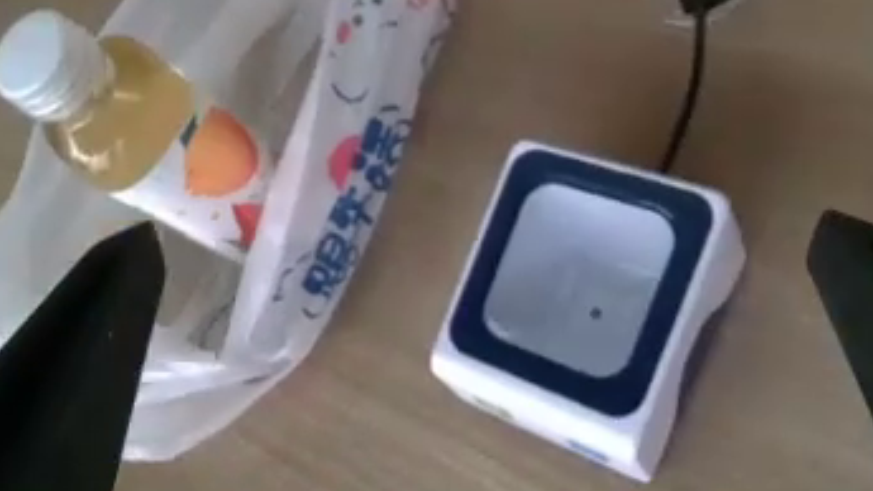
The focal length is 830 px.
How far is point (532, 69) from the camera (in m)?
0.416
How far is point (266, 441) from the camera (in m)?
0.430
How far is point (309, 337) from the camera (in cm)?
42.4
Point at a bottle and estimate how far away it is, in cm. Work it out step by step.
Position in the image: (160, 153)
Opposite edges: (10, 27), (254, 224)
Apparent size = √((254 - 10)² + (224 - 27)²) = 314 px
True size ≈ 13.8 cm
Distance from the camera = focal length · true size / apparent size = 830 · 13.8 / 314 = 36.5 cm
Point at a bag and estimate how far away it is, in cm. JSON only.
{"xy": [292, 3], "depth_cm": 47.6}
